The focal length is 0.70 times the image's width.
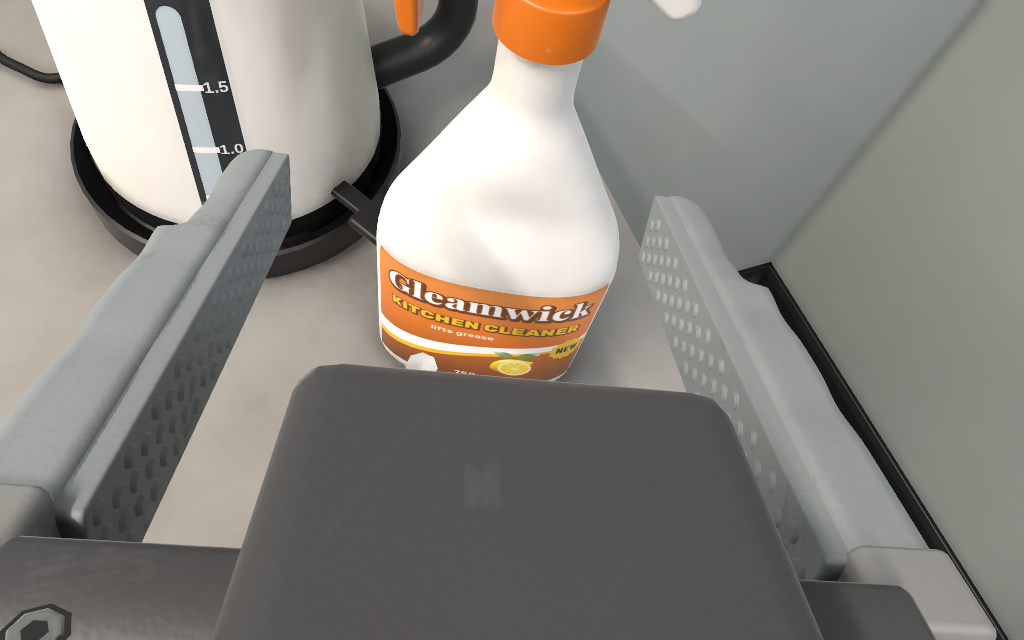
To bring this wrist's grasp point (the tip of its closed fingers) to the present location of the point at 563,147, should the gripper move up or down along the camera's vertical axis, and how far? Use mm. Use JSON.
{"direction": "up", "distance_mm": 33}

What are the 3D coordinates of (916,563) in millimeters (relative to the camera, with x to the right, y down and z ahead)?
(46, 28, 83)

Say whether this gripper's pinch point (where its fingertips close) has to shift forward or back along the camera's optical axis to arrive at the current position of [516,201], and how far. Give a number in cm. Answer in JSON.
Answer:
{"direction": "forward", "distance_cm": 9.6}

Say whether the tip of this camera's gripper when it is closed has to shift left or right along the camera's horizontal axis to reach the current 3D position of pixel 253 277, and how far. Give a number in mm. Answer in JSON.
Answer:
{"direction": "left", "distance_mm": 39}

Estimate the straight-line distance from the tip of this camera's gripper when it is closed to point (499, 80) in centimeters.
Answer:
8.3

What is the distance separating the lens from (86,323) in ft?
0.329

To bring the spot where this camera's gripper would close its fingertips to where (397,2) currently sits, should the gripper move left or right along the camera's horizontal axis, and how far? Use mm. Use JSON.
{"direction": "left", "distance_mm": 24}

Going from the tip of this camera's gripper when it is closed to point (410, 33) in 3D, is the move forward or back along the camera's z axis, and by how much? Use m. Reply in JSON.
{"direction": "forward", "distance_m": 0.054}

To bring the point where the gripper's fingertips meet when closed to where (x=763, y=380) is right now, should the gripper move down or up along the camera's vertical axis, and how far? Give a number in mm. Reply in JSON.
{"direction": "down", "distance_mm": 35}

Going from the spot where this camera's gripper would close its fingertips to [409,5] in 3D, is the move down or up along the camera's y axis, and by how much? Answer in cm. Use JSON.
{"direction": "up", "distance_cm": 6.6}

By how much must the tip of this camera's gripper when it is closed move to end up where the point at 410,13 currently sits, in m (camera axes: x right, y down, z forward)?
(-0.021, -0.065, 0.048)

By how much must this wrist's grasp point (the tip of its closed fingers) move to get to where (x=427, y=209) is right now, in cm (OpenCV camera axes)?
(-2.3, -1.7, 11.1)

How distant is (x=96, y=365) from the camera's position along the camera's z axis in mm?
93

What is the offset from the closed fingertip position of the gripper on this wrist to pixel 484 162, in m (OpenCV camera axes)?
(-0.001, -0.029, 0.085)

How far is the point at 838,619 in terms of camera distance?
64 mm

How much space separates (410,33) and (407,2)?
0.035 ft

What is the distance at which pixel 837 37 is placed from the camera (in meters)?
0.913

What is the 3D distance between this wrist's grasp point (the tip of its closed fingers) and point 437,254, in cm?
12.4
